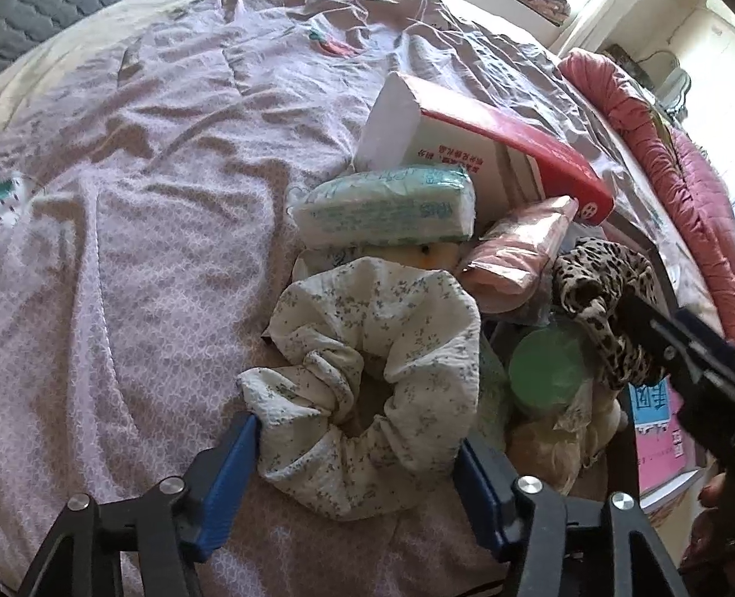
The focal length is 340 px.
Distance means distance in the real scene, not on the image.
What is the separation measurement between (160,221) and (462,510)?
0.21 m

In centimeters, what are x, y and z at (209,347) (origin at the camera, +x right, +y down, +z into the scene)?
(-6.6, 2.0, 13.3)

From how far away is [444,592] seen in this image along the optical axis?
0.391 ft

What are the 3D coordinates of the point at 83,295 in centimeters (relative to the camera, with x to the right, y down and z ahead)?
(-12.7, -0.5, 11.5)

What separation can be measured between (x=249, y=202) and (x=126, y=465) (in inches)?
5.68

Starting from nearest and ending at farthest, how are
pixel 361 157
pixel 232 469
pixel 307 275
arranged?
pixel 232 469 → pixel 307 275 → pixel 361 157

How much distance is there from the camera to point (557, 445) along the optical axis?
13.3cm

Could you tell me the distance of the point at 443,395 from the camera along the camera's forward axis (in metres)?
0.10

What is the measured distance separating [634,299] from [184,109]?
0.31 meters

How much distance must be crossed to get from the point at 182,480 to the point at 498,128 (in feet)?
0.72

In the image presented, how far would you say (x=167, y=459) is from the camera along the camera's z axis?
0.345 ft

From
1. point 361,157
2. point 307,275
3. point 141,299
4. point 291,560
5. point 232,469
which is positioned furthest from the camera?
point 361,157

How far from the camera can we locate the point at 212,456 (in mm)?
81

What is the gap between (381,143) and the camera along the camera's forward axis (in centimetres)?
19.2

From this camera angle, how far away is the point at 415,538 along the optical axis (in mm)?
124

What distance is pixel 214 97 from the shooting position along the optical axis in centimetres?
21.6

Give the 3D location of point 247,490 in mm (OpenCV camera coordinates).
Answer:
(-46, 73, 111)

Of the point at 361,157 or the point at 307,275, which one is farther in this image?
the point at 361,157

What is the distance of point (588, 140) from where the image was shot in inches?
17.89

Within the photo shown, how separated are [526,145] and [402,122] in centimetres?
7.8

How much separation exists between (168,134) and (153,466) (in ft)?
0.66

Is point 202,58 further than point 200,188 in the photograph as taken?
Yes

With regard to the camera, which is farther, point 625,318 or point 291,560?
point 625,318
